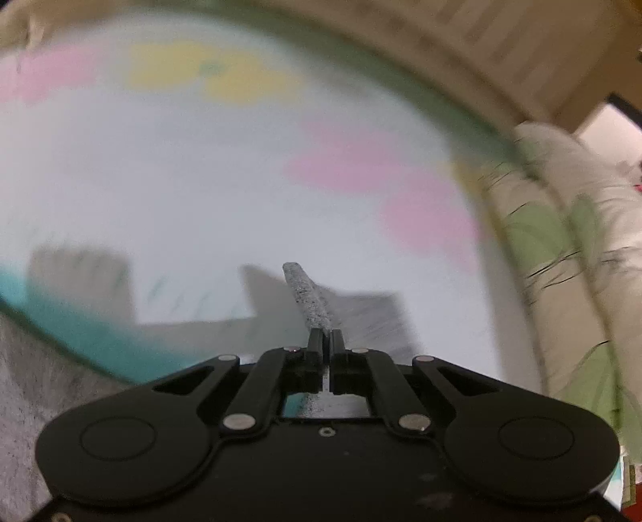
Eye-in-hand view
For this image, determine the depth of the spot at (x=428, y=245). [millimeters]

Approx. 336 millimeters.

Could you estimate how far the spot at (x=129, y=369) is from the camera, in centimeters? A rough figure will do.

Approx. 14 centimeters.

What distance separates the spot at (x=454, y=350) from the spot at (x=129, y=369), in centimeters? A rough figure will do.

Approx. 27 centimeters.

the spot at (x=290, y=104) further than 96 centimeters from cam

No.

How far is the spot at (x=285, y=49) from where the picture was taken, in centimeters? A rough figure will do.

Approx. 53 centimeters.

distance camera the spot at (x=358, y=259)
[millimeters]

Approx. 274 millimeters.

